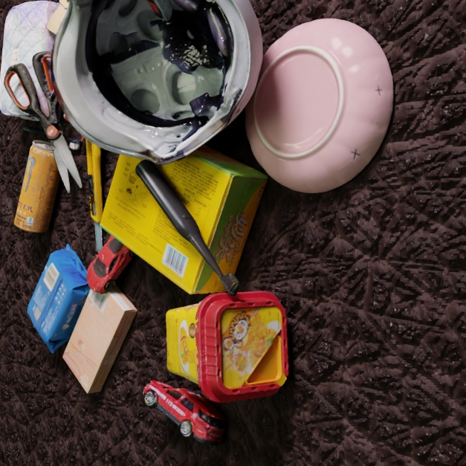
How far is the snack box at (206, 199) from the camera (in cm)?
86.8
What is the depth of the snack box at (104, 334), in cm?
101.8
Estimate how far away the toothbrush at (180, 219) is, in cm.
78.3
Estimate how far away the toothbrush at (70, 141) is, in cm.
115.5
